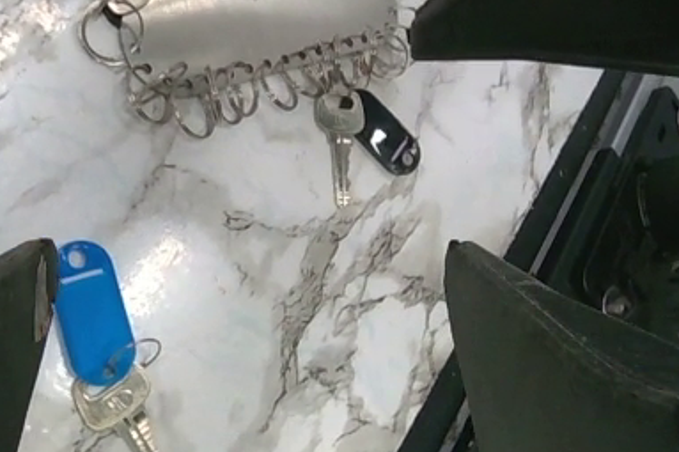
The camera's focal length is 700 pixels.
Query: From the camera's view, to catch the silver key seen at (337, 110) before it topples sideways into the blue-headed key seen at (93, 321), put the support on its left or right side?
Result: left
Query: Someone directly in front of the camera, looking back at it, wants to face the blue-headed key seen at (93, 321). Should they turn right or left?
Result: right
